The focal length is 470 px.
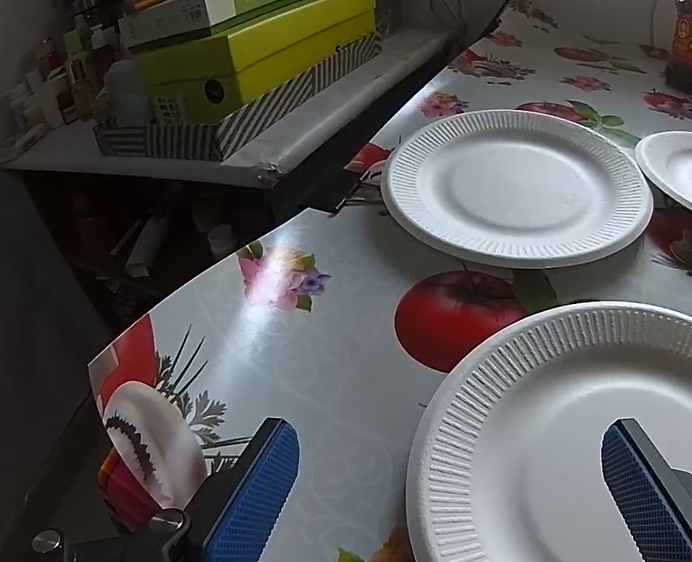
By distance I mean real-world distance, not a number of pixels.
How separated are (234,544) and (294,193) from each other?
1.242ft

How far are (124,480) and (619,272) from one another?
28.0 cm

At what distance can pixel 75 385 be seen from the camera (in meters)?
0.987

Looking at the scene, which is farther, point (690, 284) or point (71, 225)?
point (71, 225)

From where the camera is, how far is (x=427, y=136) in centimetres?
32.8

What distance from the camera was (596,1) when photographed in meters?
0.538

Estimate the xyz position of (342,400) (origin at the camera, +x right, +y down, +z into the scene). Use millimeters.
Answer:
(-3, 53, 201)

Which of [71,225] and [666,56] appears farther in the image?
[71,225]

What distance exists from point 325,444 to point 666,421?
0.147 meters

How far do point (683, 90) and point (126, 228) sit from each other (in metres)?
0.966

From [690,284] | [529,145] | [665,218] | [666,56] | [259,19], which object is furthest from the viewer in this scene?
[666,56]

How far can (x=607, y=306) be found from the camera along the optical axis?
0.189 meters

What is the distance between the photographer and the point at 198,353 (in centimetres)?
19.6

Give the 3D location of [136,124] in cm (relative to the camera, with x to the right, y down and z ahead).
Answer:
(-25.0, -17.9, 47.9)

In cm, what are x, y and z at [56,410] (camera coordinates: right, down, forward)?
(-72.4, 29.3, 94.1)

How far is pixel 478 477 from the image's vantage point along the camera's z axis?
158mm

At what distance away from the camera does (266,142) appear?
1.371ft

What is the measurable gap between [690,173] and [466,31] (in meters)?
0.521

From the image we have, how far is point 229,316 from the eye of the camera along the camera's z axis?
0.221 meters

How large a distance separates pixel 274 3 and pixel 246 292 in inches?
14.61

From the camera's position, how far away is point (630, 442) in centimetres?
8.8

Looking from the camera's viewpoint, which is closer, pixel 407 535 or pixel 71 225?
pixel 407 535

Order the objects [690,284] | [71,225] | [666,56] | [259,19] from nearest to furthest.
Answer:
[690,284] < [259,19] < [666,56] < [71,225]
